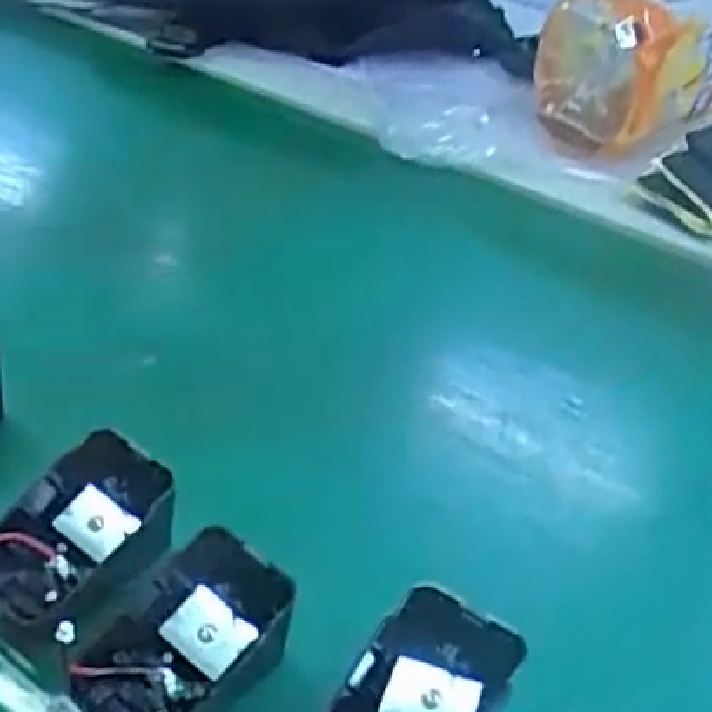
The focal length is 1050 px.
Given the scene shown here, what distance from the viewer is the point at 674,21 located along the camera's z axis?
591 millimetres

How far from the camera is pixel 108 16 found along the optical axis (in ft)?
2.558

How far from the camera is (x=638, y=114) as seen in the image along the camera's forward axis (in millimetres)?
628

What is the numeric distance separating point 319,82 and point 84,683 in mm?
496

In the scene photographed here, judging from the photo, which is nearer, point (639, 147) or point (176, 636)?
point (176, 636)

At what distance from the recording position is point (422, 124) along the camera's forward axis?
638 millimetres

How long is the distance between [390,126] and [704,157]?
0.617 ft

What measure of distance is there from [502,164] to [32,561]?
373 mm

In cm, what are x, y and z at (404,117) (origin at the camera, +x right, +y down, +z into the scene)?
(3.0, -14.8, 64.5)

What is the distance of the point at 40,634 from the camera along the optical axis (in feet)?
1.173

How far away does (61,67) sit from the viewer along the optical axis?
0.842 metres

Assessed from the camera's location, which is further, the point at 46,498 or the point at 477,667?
the point at 46,498

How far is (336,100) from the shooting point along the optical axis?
74.8cm

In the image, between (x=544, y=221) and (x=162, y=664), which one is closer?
(x=162, y=664)

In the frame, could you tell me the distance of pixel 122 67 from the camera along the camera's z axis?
31.22 inches

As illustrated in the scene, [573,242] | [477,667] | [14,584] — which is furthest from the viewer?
[573,242]

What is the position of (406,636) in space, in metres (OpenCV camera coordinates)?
(0.016, 0.089, 0.340)

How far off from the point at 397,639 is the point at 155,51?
0.525 m

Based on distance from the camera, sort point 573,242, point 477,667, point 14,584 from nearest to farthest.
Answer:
point 477,667 < point 14,584 < point 573,242

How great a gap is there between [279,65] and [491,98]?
5.88 inches

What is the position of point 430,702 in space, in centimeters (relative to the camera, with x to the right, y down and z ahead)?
(2.3, 10.7, 33.2)

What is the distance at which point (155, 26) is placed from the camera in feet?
2.574

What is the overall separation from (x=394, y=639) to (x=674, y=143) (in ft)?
1.261
